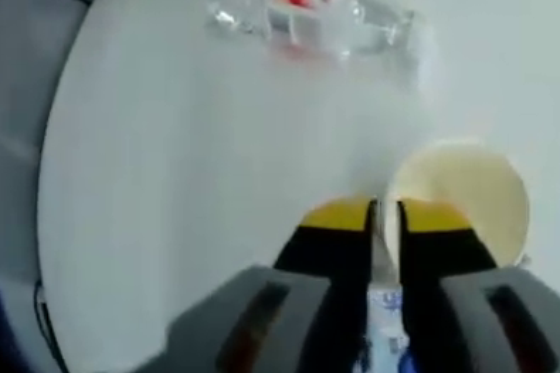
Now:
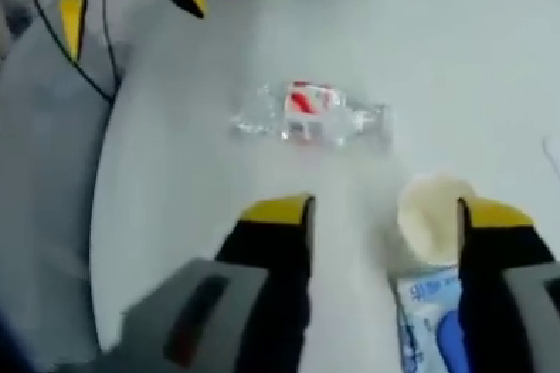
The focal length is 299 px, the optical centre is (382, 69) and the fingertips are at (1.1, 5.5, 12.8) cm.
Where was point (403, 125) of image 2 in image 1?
[440, 51]
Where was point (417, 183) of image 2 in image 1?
[433, 146]
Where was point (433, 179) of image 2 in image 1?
[460, 148]
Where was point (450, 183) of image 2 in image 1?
[481, 157]
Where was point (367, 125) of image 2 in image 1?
[387, 38]
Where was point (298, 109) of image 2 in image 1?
[287, 0]
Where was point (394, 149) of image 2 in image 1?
[420, 81]
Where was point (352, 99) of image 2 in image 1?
out of view
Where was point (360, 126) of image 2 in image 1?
[376, 38]
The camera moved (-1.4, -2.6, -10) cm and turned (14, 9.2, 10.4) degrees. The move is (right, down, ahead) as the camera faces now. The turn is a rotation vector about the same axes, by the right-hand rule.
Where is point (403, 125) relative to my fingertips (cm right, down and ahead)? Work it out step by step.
In image 1: (440, 51)
Lens distortion: small
Without the rotation = (440, 51) rotated by (-14, -9.2, -10.4) degrees = (394, 118)
Disparity in x = 394 − 403 = -9 px, too small to triangulate
Depth by eye ≈ 34.5 cm
Right of the camera ≈ 2.5 cm
Down from the camera ≈ 6.7 cm
Offset = (right, down, depth) − fingertips = (2.5, 6.7, 34.5) − (1.1, 5.5, 12.8) = (1.4, 1.2, 21.7) cm
Would closing now pinch that exact spot? no
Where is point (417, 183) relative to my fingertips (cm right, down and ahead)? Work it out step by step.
In image 1: (433, 146)
Lens distortion: too large to triangulate
Depth by eye ≈ 22.3 cm
Right of the camera ≈ 2.8 cm
Down from the camera ≈ 9.1 cm
Offset = (right, down, depth) − fingertips = (2.8, 9.1, 22.3) − (1.1, 5.5, 12.8) = (1.7, 3.6, 9.5) cm
Would closing now pinch that exact spot? no
